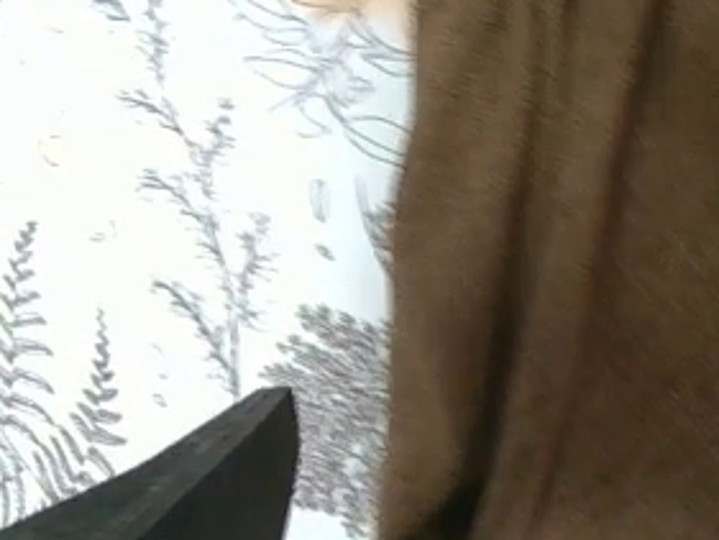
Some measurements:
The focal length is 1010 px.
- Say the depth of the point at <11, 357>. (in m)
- Close to 0.273 meters.
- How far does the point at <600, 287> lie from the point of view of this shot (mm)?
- 187 millimeters from the camera.
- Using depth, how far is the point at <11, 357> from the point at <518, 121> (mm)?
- ~154 millimeters
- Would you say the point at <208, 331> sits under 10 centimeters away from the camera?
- no
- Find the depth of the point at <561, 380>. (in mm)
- Depth: 190 millimeters.
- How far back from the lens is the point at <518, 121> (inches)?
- The point at <518, 121> sits about 7.4 inches away.
